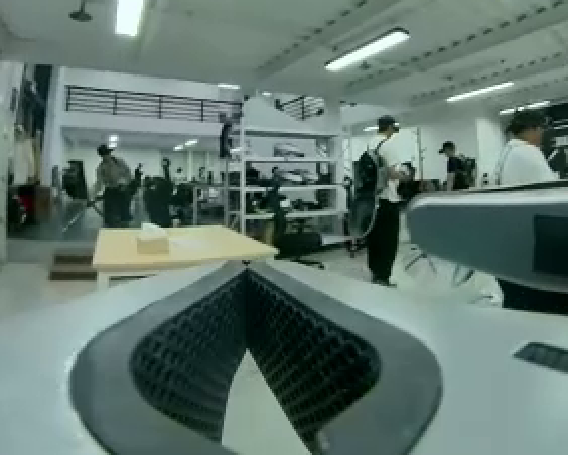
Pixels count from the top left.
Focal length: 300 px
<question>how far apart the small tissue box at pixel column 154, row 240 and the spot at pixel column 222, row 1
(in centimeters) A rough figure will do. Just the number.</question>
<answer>221</answer>
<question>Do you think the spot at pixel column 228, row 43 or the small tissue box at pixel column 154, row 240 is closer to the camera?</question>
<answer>small tissue box at pixel column 154, row 240</answer>
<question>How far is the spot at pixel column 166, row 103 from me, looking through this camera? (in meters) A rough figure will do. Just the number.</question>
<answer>5.45</answer>
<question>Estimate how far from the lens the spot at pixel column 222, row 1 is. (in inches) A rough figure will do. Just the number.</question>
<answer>86</answer>
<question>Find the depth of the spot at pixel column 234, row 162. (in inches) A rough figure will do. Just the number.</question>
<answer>176</answer>
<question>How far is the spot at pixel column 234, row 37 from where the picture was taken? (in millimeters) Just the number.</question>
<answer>2972</answer>
